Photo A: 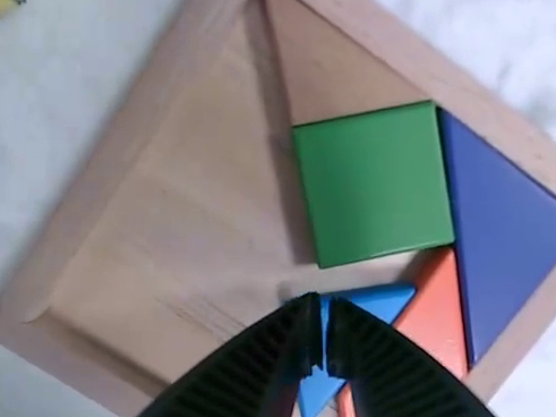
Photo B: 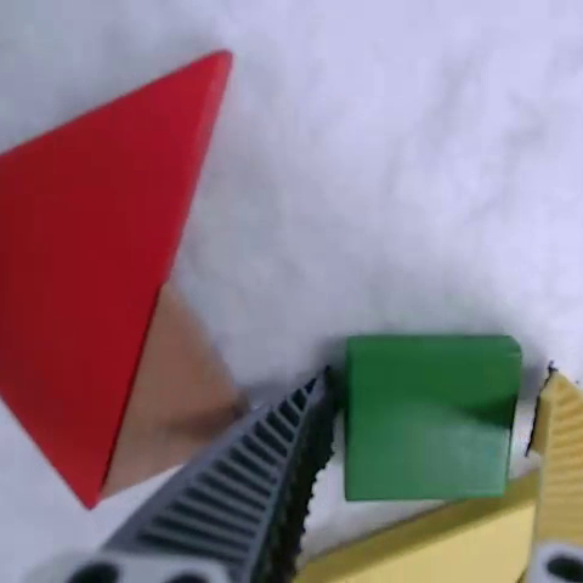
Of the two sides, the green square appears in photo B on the right.
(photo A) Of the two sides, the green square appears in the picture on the right.
